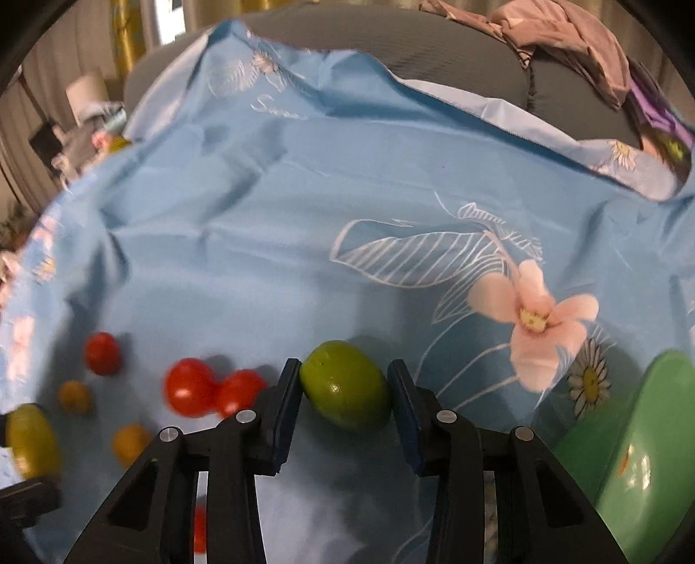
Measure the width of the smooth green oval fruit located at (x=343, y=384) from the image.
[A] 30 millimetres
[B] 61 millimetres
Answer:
[A] 30 millimetres
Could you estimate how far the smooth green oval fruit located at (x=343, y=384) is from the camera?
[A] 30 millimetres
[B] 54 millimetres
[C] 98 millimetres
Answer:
[C] 98 millimetres
